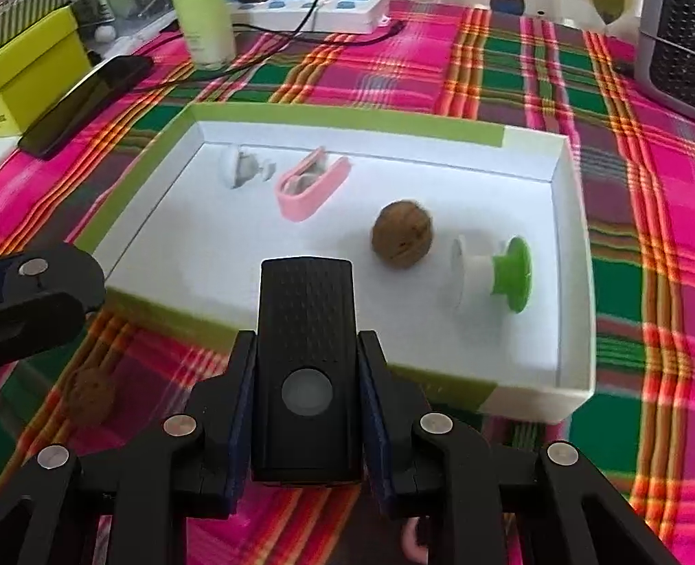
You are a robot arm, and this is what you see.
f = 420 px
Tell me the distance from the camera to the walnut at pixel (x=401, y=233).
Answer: 19.1 centimetres
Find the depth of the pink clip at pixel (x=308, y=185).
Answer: 23.3 centimetres
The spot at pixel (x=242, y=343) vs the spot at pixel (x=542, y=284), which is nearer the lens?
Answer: The spot at pixel (x=242, y=343)
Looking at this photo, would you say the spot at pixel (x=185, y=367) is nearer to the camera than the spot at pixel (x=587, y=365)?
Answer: No
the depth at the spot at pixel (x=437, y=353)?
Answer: 18.0 centimetres
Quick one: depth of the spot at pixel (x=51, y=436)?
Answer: 16.3 centimetres
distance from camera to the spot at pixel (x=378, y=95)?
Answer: 29.7 centimetres
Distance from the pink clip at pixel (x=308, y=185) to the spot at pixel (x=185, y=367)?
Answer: 11.9 centimetres
